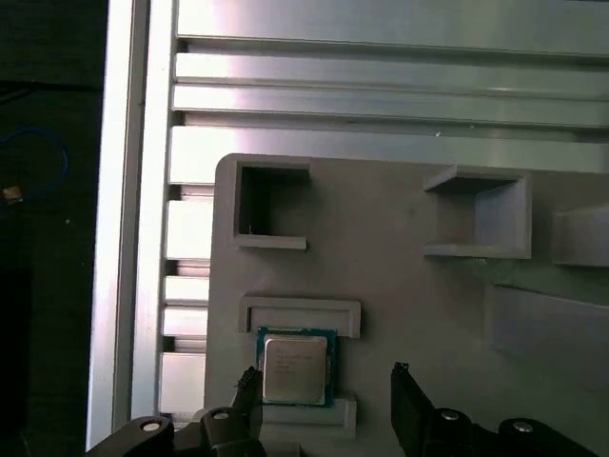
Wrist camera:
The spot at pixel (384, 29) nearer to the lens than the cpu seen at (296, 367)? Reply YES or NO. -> NO.
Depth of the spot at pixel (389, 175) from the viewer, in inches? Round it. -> Around 8 in.
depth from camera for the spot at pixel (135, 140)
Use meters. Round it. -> Around 0.20 m.
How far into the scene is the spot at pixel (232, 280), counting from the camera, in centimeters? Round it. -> Around 19 cm.
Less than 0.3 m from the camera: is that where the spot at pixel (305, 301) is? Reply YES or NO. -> YES.
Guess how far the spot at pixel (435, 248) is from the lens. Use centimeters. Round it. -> Around 18 cm.
